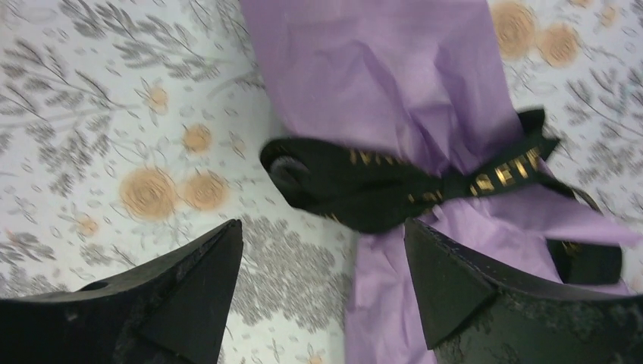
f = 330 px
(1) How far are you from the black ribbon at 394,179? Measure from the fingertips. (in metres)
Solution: 0.054 meters.
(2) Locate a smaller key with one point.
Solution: I'd need a view that shows the smaller key, and this one doesn't.
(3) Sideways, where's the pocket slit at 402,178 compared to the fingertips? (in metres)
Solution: The camera can't see the pocket slit from here.
